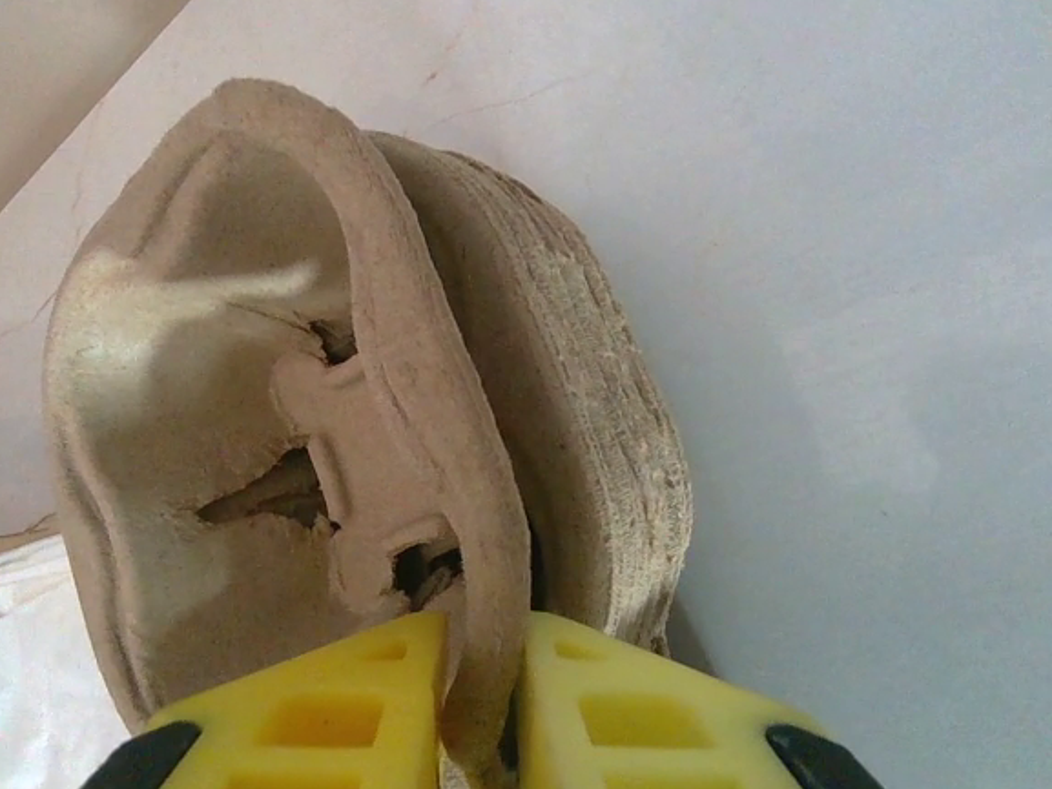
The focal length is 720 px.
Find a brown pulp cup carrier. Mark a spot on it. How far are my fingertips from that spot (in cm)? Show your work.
Where the fingertips would meet: at (482, 647), depth ≈ 9.4 cm
Brown pulp cup carrier: at (385, 341), depth ≈ 8.5 cm
Ahead = object depth - fingertip depth = 8.5 - 9.4 = -0.9 cm
Right of the fingertips ≈ -1.2 cm
Down from the fingertips ≈ -4.0 cm
Total distance = √(ahead² + right² + down²) = √((-0.9)² + (-1.2)² + (-4.0)²) = 4.3 cm
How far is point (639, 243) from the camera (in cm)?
16.9
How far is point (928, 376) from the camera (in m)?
0.14
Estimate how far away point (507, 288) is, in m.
0.10
